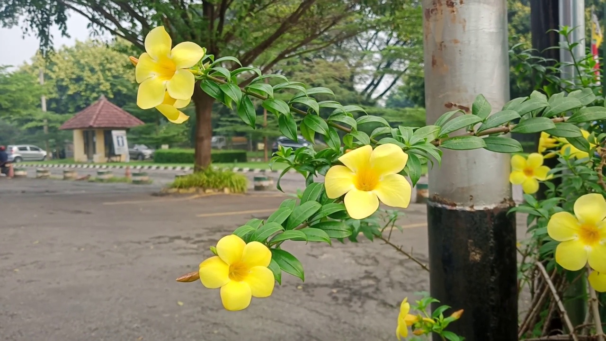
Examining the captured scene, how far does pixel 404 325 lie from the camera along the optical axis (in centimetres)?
107

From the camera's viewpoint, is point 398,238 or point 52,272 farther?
point 398,238

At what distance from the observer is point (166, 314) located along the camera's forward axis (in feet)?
8.58

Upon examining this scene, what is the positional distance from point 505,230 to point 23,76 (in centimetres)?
1698

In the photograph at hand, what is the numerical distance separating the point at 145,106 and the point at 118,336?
2099mm

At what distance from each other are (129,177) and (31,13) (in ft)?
19.2

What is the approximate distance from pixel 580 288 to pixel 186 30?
6440 millimetres

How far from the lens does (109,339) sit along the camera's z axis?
2.28 meters

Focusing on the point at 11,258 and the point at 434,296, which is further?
the point at 11,258

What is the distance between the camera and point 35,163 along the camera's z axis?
23.5m

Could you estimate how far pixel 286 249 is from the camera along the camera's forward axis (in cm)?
373

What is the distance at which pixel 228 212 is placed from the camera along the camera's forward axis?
636 cm

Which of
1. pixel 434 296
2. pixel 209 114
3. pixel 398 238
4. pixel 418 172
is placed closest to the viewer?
pixel 418 172

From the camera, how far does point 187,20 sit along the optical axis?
22.8 ft

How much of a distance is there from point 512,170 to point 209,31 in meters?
6.49

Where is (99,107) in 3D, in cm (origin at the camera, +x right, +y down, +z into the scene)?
(-910, -281, 2058)

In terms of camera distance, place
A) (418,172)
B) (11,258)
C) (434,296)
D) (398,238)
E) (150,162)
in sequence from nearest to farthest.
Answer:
1. (418,172)
2. (434,296)
3. (11,258)
4. (398,238)
5. (150,162)

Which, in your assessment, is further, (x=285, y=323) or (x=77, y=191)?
(x=77, y=191)

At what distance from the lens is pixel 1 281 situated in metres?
3.25

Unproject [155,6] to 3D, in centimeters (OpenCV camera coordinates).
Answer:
(-198, -220, 617)

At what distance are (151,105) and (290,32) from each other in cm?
807

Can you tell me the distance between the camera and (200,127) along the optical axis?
848cm

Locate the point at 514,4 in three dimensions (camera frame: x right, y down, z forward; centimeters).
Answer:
(546, -427, 1188)
